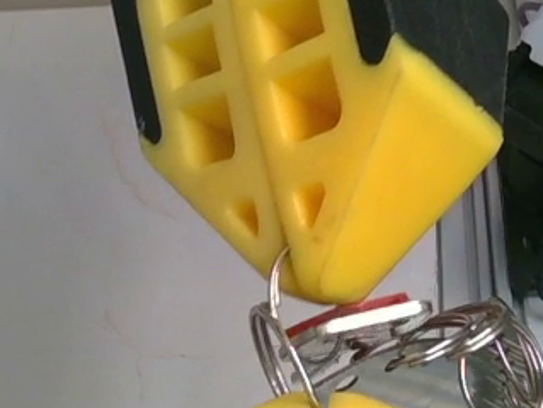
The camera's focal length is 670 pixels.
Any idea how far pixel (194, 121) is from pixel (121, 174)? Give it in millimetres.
The distance is about 552 millimetres.
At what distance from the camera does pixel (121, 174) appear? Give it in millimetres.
Close to 646 millimetres.
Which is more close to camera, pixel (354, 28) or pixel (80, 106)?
It's pixel (354, 28).
